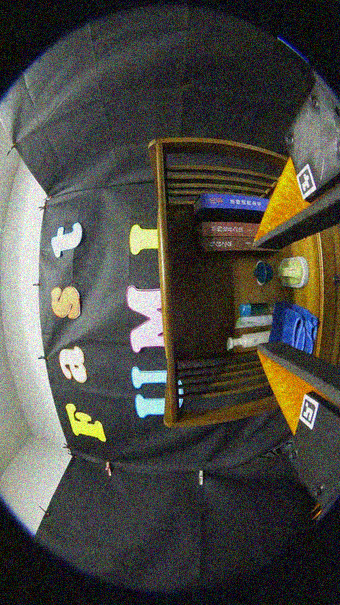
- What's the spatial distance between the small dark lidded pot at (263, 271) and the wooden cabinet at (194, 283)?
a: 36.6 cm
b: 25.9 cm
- b
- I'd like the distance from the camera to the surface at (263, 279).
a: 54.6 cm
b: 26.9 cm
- a
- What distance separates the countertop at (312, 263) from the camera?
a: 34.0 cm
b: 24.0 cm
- a
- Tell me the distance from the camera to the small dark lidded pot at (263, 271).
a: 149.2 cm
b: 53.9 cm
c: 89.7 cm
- b
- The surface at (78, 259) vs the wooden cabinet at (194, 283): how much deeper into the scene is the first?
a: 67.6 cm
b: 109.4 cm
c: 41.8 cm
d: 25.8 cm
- c
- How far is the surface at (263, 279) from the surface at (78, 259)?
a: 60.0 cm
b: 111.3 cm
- b
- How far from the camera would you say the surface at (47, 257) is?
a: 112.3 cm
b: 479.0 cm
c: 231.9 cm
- a
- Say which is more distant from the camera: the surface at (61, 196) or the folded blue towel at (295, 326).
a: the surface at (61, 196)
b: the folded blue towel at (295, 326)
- a
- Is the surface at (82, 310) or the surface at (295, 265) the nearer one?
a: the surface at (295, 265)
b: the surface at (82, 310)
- a
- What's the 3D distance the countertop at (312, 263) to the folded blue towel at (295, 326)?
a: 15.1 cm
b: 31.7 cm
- a
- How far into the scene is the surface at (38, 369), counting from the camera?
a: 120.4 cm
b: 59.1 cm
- a
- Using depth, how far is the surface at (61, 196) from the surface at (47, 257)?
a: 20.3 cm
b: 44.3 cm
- b
